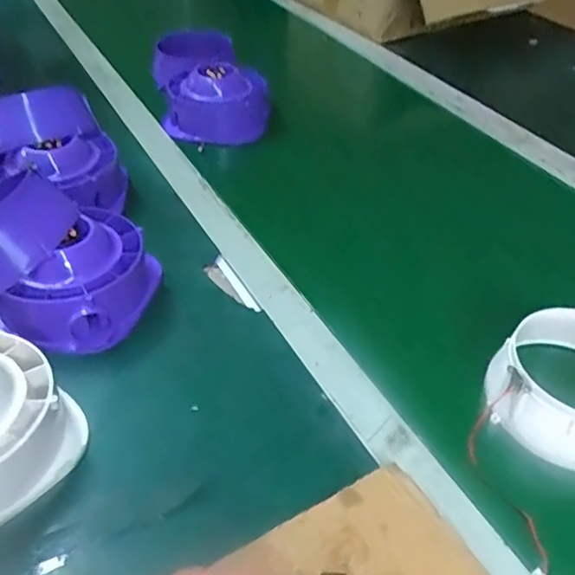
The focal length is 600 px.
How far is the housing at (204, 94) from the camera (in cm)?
81.2
